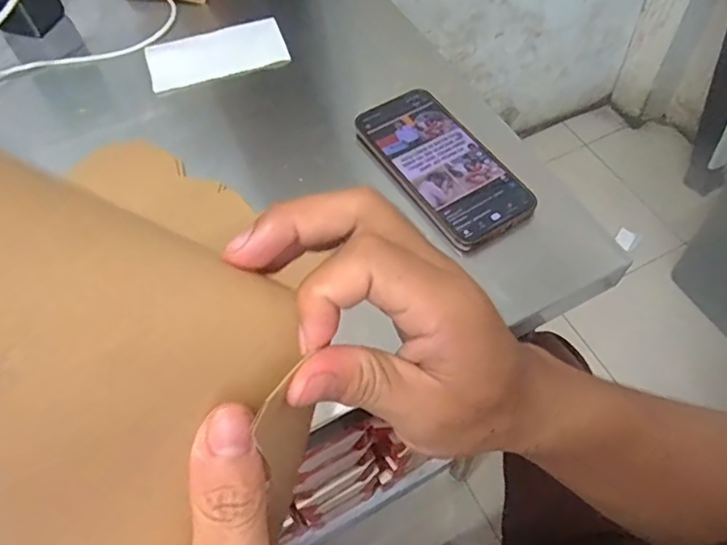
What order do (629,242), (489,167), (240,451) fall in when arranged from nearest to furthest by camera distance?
(240,451) < (489,167) < (629,242)

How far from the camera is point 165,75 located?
0.545 metres

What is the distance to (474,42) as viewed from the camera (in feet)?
4.126

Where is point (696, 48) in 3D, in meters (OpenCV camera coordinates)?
(0.872, -0.587, 1.374)

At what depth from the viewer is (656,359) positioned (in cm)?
138.3

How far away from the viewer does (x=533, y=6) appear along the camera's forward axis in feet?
4.075

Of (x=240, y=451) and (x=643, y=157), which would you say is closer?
(x=240, y=451)

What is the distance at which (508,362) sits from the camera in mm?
219

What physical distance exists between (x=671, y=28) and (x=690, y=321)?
74.7cm

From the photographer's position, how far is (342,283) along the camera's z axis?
0.653ft

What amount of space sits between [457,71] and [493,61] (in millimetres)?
118

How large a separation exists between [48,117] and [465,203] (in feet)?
1.675

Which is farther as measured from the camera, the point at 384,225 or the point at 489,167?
the point at 489,167

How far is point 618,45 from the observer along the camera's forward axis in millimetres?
1431

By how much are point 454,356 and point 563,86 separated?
145.7 cm

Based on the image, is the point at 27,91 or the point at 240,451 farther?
the point at 27,91

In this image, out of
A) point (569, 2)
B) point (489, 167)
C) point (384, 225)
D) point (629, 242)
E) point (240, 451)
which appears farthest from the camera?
point (629, 242)

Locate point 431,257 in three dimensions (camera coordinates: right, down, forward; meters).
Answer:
(0.028, -0.006, 0.223)

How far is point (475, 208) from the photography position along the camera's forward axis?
1.411 ft

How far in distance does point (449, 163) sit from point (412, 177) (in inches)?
1.37

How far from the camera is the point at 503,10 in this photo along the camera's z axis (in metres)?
1.218

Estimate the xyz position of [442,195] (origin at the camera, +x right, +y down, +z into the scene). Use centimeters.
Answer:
(6.4, -6.2, 43.6)

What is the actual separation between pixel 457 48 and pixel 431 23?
0.370 ft
